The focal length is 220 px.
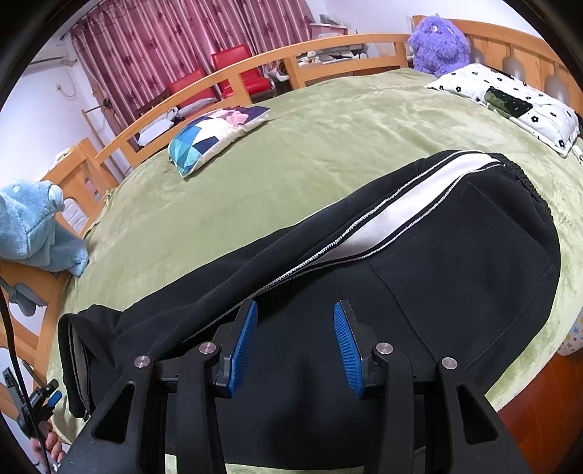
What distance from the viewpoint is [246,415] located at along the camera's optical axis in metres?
0.146

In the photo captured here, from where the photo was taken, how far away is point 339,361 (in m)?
0.164

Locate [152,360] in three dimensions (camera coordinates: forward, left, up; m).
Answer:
(0.069, 0.058, -0.045)

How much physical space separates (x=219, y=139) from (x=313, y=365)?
645mm

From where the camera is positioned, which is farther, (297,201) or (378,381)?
(297,201)

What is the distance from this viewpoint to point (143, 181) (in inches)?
30.77

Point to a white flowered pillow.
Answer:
[510, 98]

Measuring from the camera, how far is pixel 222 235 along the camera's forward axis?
1.186ft

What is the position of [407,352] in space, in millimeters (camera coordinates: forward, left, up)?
(155, -92, -85)

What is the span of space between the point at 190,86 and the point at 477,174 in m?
1.098

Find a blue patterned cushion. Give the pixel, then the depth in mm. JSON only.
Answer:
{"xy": [215, 135], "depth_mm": 585}

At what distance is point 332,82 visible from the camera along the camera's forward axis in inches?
33.14

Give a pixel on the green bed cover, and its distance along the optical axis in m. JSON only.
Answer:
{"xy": [328, 146], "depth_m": 0.456}

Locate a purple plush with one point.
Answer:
(437, 44)

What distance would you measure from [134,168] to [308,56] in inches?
60.19

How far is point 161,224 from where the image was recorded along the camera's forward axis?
0.468 meters

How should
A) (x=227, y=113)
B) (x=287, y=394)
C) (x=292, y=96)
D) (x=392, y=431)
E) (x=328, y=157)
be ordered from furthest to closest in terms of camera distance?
1. (x=292, y=96)
2. (x=227, y=113)
3. (x=328, y=157)
4. (x=287, y=394)
5. (x=392, y=431)

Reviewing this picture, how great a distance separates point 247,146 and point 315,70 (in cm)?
67.1

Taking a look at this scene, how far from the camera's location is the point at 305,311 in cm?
20.6

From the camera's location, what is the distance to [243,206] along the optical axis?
0.396 metres

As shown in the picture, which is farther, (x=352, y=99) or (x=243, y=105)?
(x=243, y=105)
